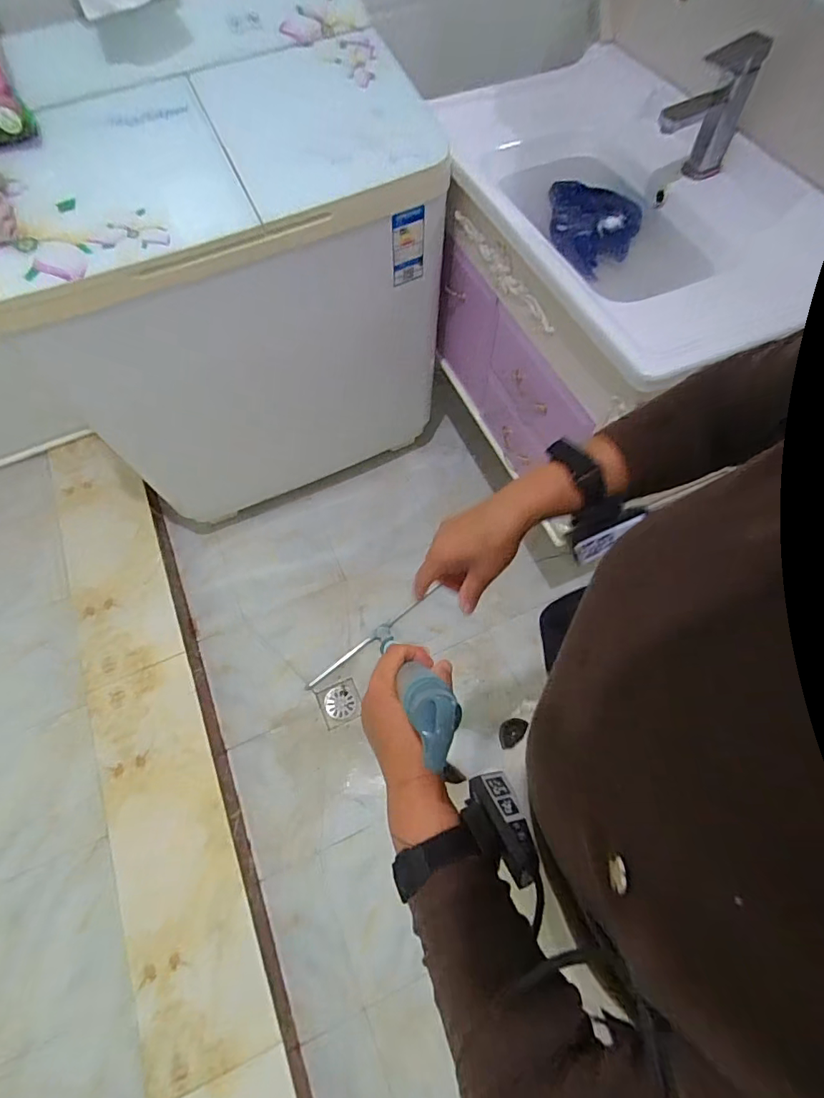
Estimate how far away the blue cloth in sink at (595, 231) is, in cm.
89.7
